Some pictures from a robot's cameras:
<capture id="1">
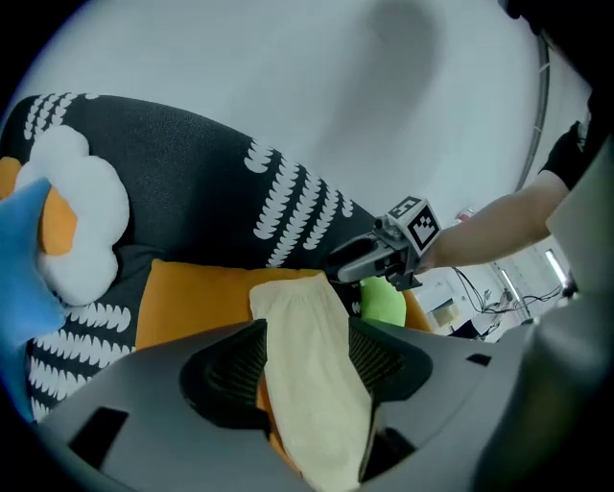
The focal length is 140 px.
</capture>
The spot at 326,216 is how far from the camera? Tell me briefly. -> 0.364 meters from the camera.
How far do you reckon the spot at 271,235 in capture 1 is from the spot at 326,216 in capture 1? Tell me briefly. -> They're about 0.147 meters apart.
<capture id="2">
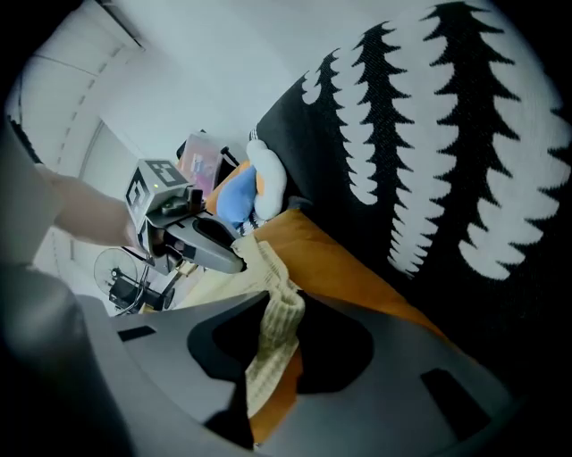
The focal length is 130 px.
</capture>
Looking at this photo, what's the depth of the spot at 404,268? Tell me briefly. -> Somewhere near 0.136 meters.
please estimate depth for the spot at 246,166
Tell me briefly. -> It's about 0.788 meters away.
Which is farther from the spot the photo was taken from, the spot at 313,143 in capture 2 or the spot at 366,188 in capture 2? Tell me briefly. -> the spot at 313,143 in capture 2
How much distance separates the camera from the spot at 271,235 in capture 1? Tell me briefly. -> About 0.330 meters.
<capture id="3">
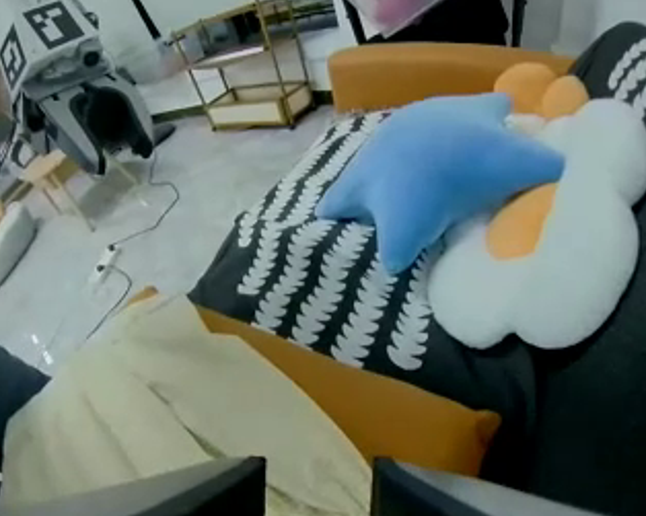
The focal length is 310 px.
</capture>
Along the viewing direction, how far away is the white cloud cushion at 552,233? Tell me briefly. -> Estimated at 0.257 meters.
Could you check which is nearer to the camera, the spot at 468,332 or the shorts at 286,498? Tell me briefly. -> The nearer one is the shorts at 286,498.
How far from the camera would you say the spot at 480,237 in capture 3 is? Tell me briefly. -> Looks like 0.368 meters.
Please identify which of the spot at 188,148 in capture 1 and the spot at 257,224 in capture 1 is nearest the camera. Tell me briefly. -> The spot at 188,148 in capture 1 is the nearer one.
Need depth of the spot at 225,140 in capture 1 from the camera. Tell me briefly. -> I'd estimate 0.201 meters.
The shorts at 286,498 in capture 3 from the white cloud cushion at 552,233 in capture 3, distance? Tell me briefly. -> The distance is about 0.317 meters.
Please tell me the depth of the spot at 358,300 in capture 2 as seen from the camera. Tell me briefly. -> Estimated at 0.109 meters.
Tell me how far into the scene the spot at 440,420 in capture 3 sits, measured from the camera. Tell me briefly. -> The spot at 440,420 in capture 3 sits about 0.239 meters away.
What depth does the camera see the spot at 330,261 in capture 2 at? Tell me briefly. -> I'd estimate 0.158 meters.
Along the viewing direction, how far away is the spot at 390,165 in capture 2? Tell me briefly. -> The spot at 390,165 in capture 2 sits about 0.094 meters away.
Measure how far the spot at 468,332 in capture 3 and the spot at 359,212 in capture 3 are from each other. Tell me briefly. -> The distance is about 0.246 meters.
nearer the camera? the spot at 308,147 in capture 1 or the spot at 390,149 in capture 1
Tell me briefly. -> The spot at 308,147 in capture 1 is closer.
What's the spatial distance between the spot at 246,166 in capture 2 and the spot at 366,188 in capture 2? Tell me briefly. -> Around 0.799 meters.
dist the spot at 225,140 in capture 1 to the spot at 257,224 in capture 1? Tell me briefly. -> It's about 0.173 meters.
